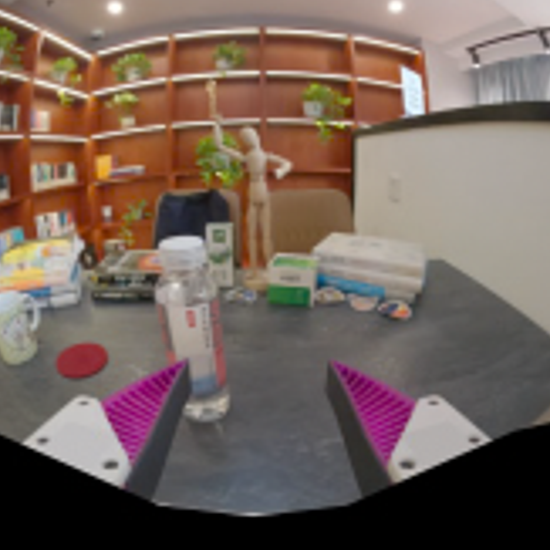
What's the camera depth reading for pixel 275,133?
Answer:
2.32 meters.
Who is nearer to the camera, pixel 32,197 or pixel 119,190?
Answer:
Pixel 32,197.
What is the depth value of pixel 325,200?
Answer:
1.24 meters.
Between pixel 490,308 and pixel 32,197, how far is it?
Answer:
2.34 meters.
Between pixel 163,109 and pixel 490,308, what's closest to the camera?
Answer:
Pixel 490,308.
